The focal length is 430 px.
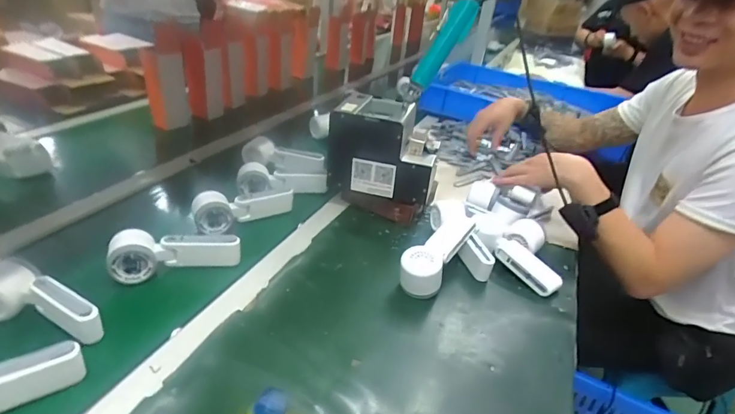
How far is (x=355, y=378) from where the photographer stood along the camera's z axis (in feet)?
1.55

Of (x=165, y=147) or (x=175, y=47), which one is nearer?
(x=175, y=47)

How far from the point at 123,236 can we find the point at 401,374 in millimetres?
401

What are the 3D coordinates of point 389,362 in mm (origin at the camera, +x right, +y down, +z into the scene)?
(26, 180, 504)

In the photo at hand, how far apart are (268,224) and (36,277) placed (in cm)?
32.0

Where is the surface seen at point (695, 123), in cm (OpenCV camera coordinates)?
(56.8, -14.4, 75.3)

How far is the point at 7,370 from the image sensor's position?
403 mm

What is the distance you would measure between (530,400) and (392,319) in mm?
185

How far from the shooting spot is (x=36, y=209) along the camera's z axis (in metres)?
0.82

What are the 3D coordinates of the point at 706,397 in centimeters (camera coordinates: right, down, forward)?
(65.7, 36.9, 84.1)

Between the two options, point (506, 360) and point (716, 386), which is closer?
point (506, 360)

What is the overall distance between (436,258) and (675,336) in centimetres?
55.0

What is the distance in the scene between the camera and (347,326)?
541 millimetres

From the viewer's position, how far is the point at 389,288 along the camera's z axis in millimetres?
624

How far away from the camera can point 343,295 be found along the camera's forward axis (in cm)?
58.6

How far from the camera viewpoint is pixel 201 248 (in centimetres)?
59.1

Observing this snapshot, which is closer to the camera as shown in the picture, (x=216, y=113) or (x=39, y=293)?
(x=39, y=293)

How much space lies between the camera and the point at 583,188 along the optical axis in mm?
731

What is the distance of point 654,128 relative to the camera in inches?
33.12

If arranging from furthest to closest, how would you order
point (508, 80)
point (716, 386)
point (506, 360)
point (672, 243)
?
point (508, 80)
point (716, 386)
point (672, 243)
point (506, 360)

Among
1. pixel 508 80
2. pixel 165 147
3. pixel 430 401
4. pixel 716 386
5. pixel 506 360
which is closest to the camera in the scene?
pixel 430 401

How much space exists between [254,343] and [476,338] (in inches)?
10.68

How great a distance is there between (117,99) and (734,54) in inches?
53.01
